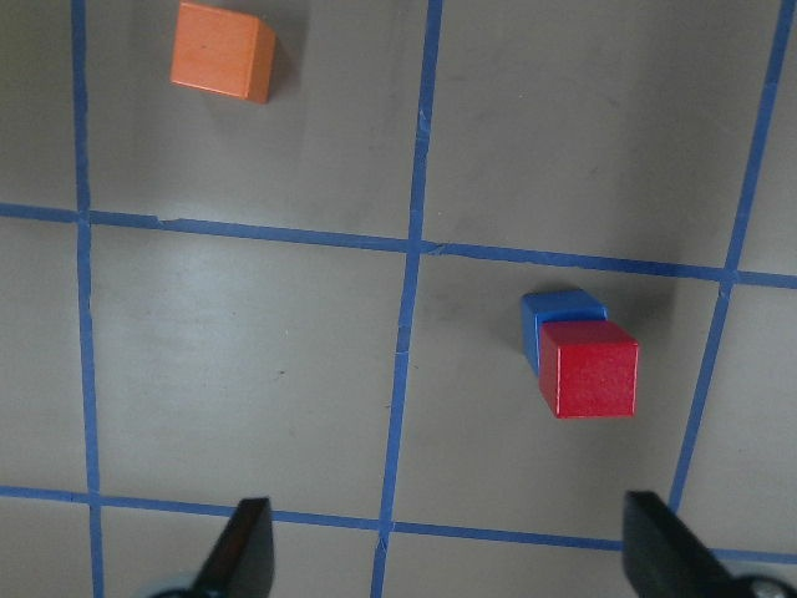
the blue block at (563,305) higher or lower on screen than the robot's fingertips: higher
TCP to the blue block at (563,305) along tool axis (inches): 9.7
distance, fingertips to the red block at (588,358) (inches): 8.3
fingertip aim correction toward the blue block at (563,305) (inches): right by 3.9; up by 1.0
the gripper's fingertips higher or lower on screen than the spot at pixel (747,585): higher
